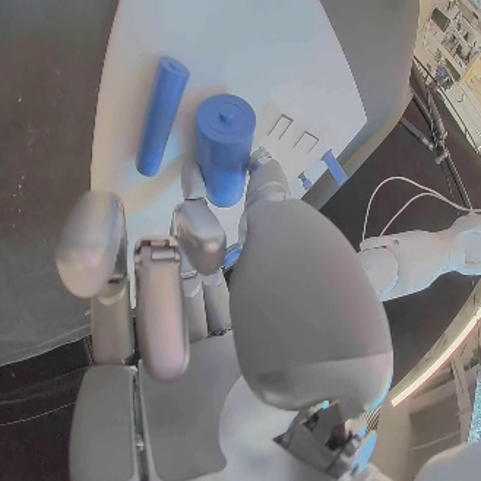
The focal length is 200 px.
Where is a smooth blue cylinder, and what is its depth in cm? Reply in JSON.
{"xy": [170, 79], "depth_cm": 7.0}
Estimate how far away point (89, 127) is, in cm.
7.8
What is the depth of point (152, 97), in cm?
7.6
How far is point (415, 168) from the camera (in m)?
0.613
